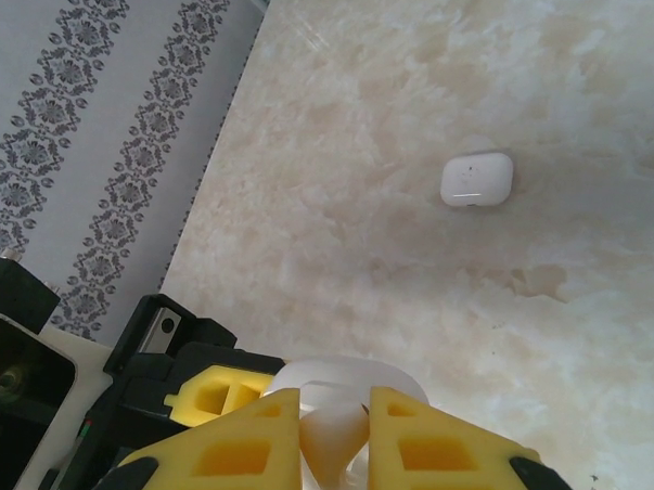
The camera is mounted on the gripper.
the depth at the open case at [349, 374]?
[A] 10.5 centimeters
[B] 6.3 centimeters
A
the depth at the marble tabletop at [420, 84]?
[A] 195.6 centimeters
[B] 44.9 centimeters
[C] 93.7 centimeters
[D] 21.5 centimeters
B
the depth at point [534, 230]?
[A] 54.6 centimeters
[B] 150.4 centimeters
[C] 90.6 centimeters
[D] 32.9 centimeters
D
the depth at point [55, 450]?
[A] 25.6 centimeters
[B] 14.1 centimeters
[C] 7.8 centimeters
B
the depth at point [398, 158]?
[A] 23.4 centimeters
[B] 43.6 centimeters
B
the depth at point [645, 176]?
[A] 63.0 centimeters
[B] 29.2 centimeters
B
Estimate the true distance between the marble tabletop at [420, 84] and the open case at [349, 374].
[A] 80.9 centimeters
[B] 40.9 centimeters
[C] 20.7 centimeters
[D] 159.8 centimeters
B
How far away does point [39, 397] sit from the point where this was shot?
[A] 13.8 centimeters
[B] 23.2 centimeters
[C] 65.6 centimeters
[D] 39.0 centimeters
A
